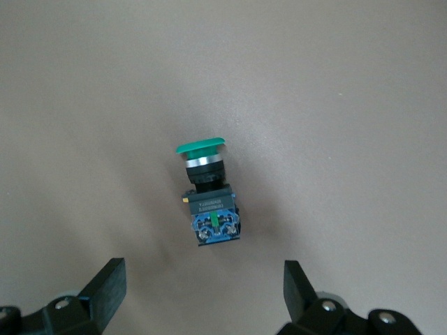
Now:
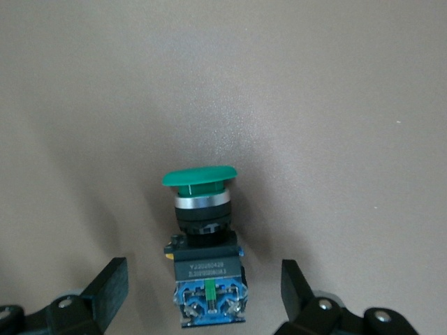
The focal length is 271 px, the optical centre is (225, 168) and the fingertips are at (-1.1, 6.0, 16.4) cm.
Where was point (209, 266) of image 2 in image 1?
[211, 203]
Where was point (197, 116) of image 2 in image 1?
[195, 107]
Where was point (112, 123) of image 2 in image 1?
[137, 119]
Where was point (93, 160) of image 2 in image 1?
[127, 146]
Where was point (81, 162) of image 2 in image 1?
[119, 148]
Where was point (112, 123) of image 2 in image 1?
[138, 119]
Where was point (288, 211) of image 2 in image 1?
[267, 166]
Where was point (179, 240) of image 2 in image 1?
[191, 192]
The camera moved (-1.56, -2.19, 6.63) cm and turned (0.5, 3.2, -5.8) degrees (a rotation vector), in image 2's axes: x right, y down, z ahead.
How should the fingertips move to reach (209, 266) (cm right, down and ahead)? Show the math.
Same point in image 1: (211, 203)
Lens distortion: small
With the camera's turn undone = (211, 203) rotated by (-0.5, -3.2, 5.8) degrees = (192, 203)
Shift in y = 203 - 266 = -63 px
Pixels from centre = 203 - 168 = 35 px
Depth = (focal length * move down - pixels from centre * move ahead) / shift = (271 * (-2.19) - 35 * 6.63) / (-63) = (-593.49 - 232.05) / (-63) = -825.54 / (-63) = 13.1 cm
Right of the camera = (x - centre x) * depth / focal length = (209 - 225) * 13.1 / 271 = -0.8 cm
Down from the camera = (y - centre y) * depth / focal length = (266 - 168) * 13.1 / 271 = 4.7 cm
Offset = (right, down, depth) - fingertips = (-0.8, 4.7, 13.1) - (-1.1, 6.0, 16.4) = (0.3, -1.3, -3.3) cm
Is that point where the fingertips would close? maybe
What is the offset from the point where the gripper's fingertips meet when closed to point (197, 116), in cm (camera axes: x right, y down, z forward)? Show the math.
Same point in image 1: (195, 107)
Lens distortion: small
With the camera's turn undone = (195, 107) rotated by (-0.5, -3.2, 5.8) degrees = (186, 106)
Shift in x = 186 - 197 = -11 px
Pixels from centre = 186 - 225 = -39 px
Depth = (focal length * move right - pixels from centre * move ahead) / shift = (271 * (-1.56) - (-39) * 6.63) / (-11) = (-422.76 - (-258.57)) / (-11) = -164.19 / (-11) = 14.9 cm
Right of the camera = (x - centre x) * depth / focal length = (197 - 225) * 14.9 / 271 = -1.5 cm
Down from the camera = (y - centre y) * depth / focal length = (116 - 168) * 14.9 / 271 = -2.9 cm
Offset = (right, down, depth) - fingertips = (-1.5, -2.9, 14.9) - (-1.1, 6.0, 16.4) = (-0.4, -8.9, -1.5) cm
Is that point where the fingertips would close? no
